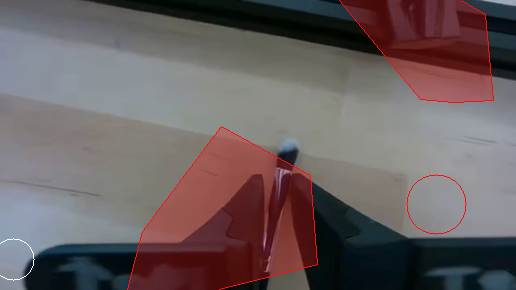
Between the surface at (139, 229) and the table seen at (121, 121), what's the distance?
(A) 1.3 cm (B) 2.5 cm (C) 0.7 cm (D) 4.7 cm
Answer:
(D) 4.7 cm
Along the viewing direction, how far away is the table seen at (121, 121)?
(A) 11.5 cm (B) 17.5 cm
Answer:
(A) 11.5 cm
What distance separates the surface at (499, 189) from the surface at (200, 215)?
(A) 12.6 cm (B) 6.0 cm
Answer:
(A) 12.6 cm
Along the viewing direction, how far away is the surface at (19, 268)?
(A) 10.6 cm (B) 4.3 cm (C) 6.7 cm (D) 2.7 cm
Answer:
(A) 10.6 cm
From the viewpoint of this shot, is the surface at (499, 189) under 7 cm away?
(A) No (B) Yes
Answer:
(A) No
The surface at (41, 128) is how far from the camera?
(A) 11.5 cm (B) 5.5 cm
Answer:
(A) 11.5 cm
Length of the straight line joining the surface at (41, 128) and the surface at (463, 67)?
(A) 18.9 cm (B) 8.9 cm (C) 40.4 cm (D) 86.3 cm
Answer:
(A) 18.9 cm
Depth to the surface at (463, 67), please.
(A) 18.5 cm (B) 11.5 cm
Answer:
(B) 11.5 cm
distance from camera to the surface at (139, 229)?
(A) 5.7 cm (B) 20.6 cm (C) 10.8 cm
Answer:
(C) 10.8 cm
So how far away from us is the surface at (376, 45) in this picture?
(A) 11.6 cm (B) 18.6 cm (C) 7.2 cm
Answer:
(A) 11.6 cm
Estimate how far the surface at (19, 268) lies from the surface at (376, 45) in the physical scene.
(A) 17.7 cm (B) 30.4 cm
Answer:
(A) 17.7 cm
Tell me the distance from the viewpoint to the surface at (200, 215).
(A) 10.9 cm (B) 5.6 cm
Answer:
(A) 10.9 cm
